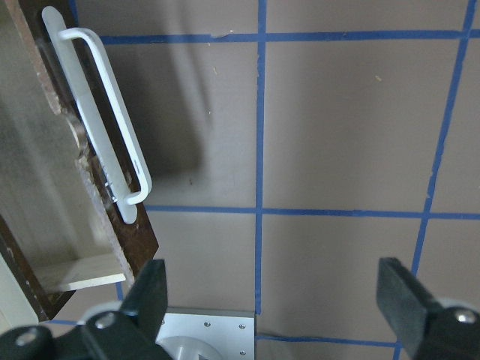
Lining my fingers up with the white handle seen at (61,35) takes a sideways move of 7in to the left.
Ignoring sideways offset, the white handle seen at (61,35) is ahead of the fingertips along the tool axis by 6in.
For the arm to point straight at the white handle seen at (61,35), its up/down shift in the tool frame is 5in up.
